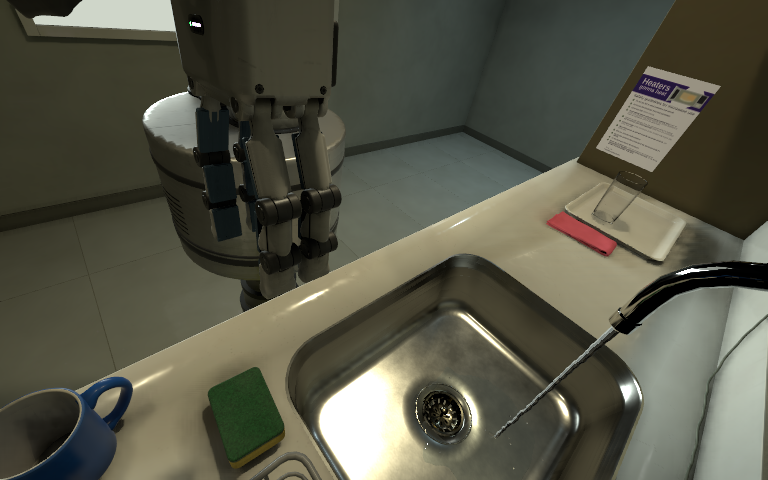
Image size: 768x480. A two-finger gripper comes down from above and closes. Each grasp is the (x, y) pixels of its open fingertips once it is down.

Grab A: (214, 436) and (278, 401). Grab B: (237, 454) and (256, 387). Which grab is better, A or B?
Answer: A

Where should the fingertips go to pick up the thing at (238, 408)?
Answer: [[210, 437], [280, 398]]

